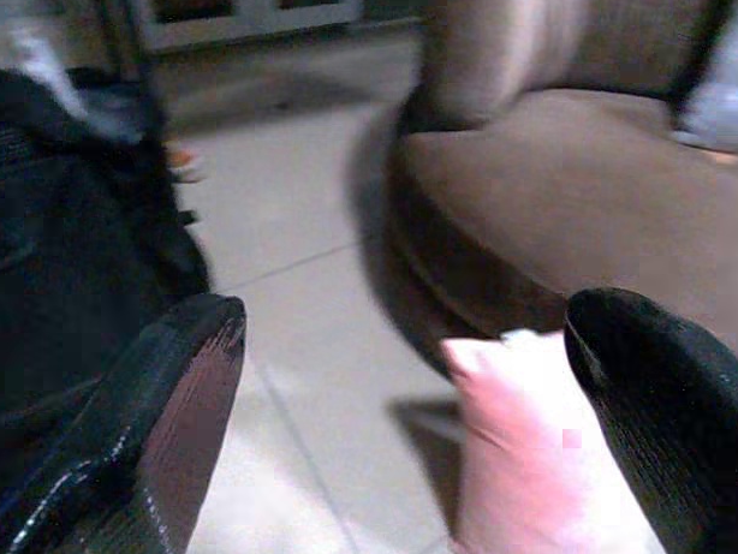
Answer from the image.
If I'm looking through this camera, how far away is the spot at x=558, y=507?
Close to 52.5 centimeters.

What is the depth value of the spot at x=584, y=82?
Around 80.9 centimeters.

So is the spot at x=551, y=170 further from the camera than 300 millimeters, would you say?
Yes

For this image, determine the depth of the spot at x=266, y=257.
The depth is 95.3 centimeters.

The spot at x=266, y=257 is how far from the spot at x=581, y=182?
58.9 centimeters

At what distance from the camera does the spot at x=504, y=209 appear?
The spot at x=504, y=209 sits about 58.8 centimeters away.

